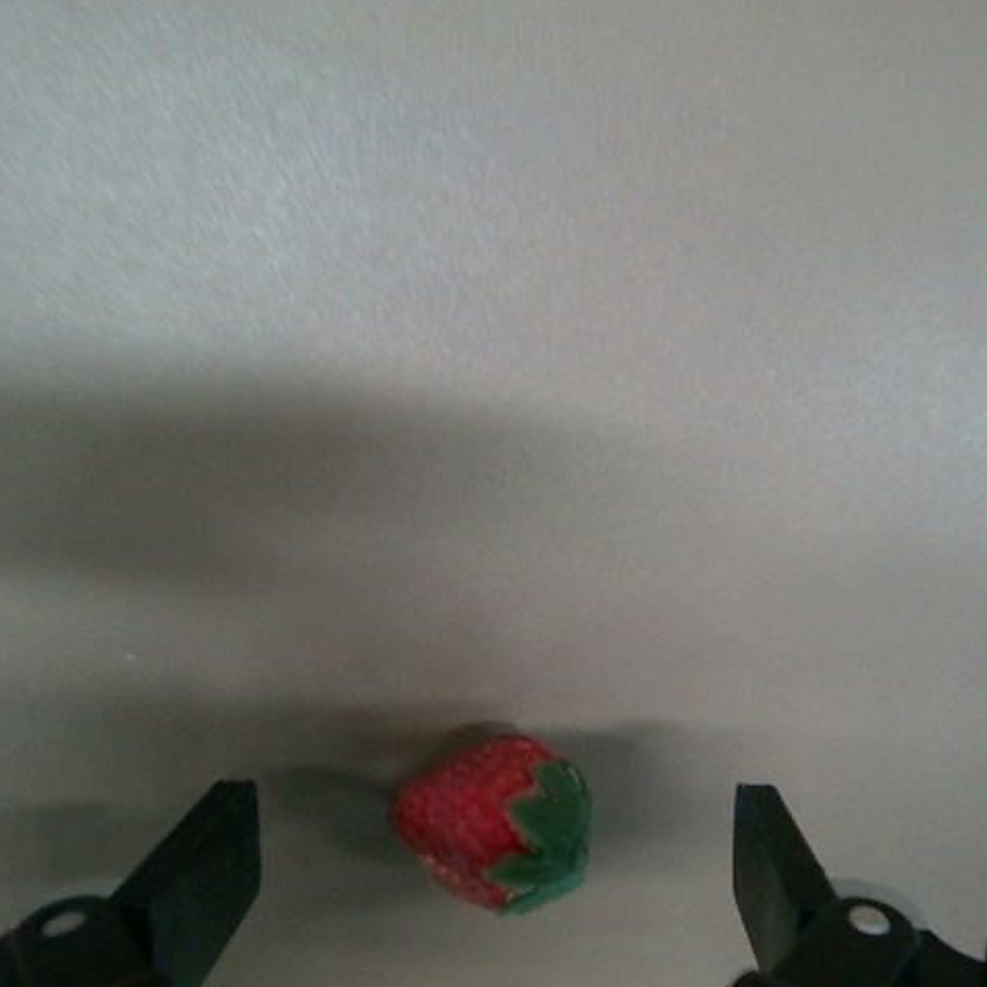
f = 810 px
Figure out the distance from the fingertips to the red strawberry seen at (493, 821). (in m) 0.020m.
